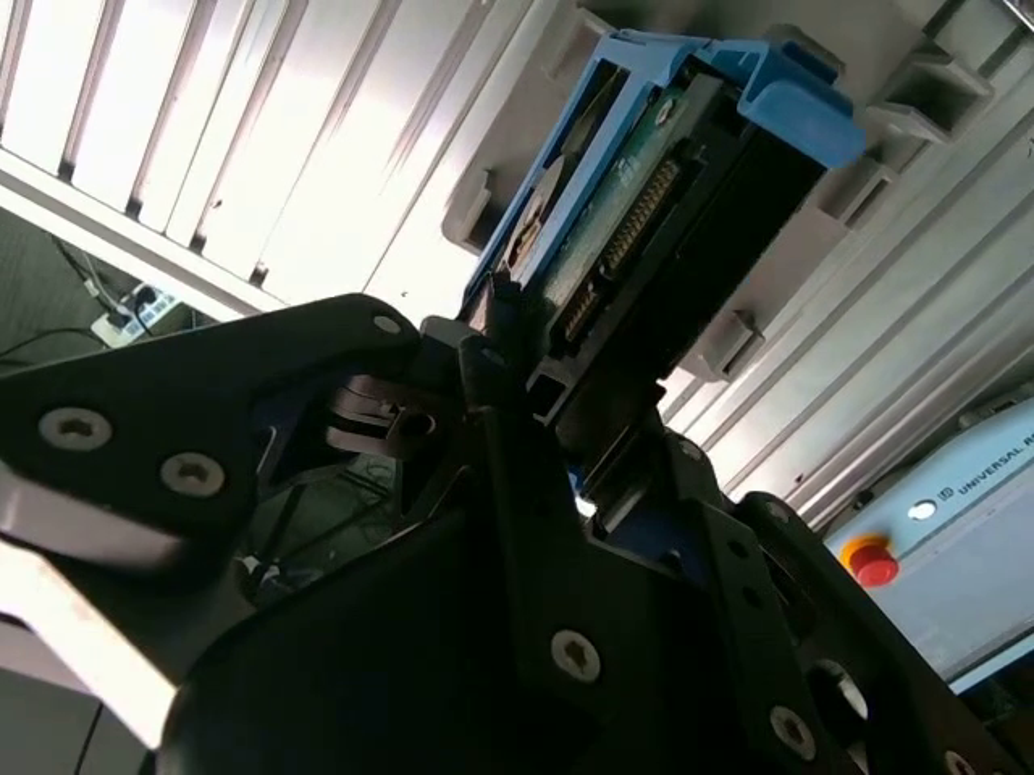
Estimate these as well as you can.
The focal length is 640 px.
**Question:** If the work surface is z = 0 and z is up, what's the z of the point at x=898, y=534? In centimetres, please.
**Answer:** 4 cm

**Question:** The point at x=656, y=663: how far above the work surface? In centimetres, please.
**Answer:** 33 cm

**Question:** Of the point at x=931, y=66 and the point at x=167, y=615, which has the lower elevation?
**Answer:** the point at x=931, y=66

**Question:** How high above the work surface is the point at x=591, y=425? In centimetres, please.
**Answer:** 27 cm

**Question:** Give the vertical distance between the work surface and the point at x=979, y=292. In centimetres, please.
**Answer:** 0 cm

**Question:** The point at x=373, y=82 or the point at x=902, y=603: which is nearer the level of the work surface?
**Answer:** the point at x=373, y=82

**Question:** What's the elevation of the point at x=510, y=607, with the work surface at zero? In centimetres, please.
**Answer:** 33 cm

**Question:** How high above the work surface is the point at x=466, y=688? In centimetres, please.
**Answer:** 34 cm

